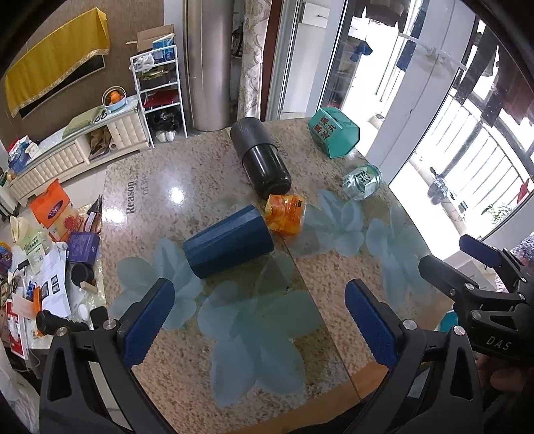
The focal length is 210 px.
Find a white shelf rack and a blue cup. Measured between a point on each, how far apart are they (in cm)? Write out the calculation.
White shelf rack: at (138, 89), depth: about 102.1 cm
Blue cup: at (240, 238), depth: about 26.6 cm
Gap across the image: about 128.2 cm
Depth gap = 102.1 - 26.6 = 75.5 cm
Total distance = sqrt(gap across the image^2 + depth gap^2) = sqrt(128.2^2 + 75.5^2) = 148.8 cm
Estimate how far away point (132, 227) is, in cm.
32.5
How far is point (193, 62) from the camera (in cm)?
108.2
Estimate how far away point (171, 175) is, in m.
0.395
